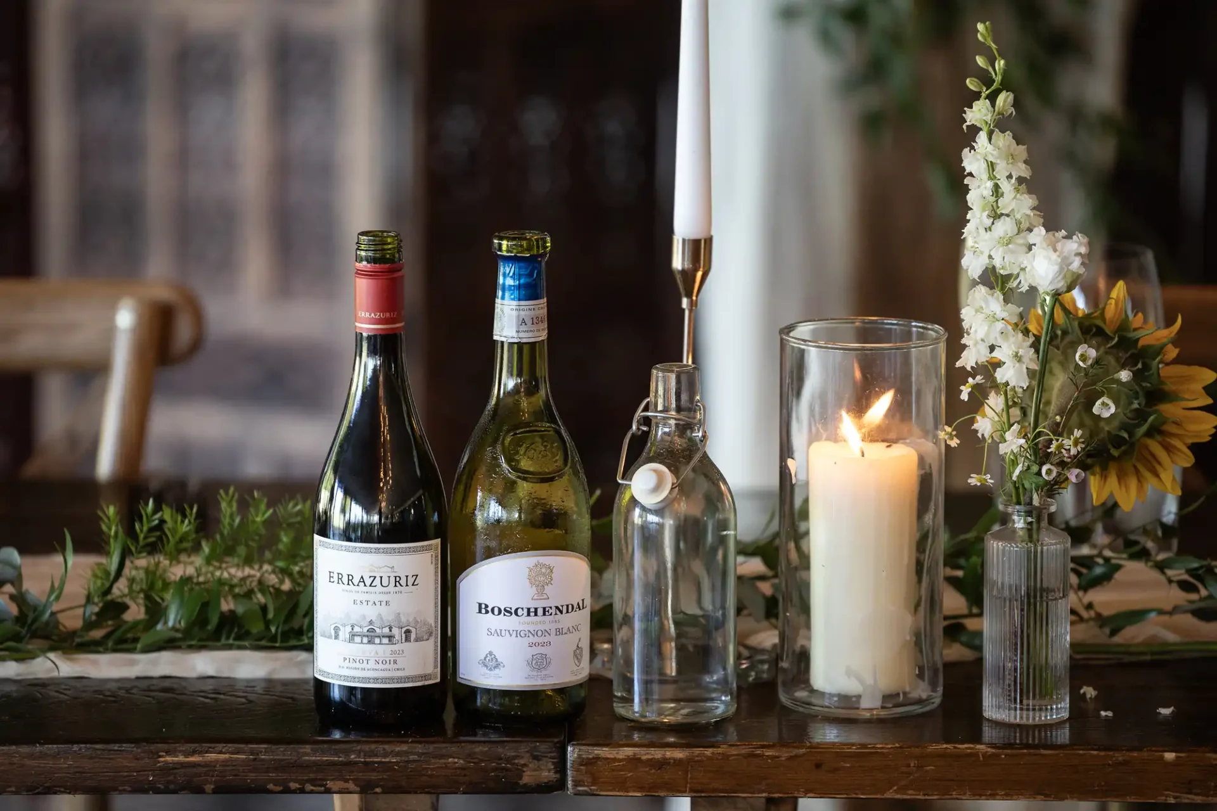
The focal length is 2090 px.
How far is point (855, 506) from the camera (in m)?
1.260
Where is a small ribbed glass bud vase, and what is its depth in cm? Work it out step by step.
Location: (1026, 618)
Endpoints: (1026, 506), (1026, 722)
Span in the image = 722 - 506 = 216 px
True span ~ 13.0 cm
Depth = focal length * true span / span in the image = 2090 * 13.0 / 216 = 125.8 cm
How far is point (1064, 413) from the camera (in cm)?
124.7
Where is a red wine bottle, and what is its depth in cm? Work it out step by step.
Location: (379, 526)
Endpoints: (379, 231), (379, 723)
Span in the image = 723 - 231 = 492 px
True span ~ 29.3 cm
Depth = focal length * true span / span in the image = 2090 * 29.3 / 492 = 124.5 cm
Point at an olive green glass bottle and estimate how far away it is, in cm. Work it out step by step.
Location: (521, 523)
Endpoints: (521, 231), (521, 720)
Span in the image = 720 - 231 = 489 px
True span ~ 29.3 cm
Depth = focal length * true span / span in the image = 2090 * 29.3 / 489 = 125.2 cm
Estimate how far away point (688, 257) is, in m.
1.287
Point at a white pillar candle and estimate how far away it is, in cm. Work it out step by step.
Location: (863, 567)
Endpoints: (851, 426), (863, 708)
Span in the image = sqrt((863 - 851)**2 + (708 - 426)**2) = 282 px
True span ~ 17.1 cm
Depth = focal length * true span / span in the image = 2090 * 17.1 / 282 = 126.7 cm
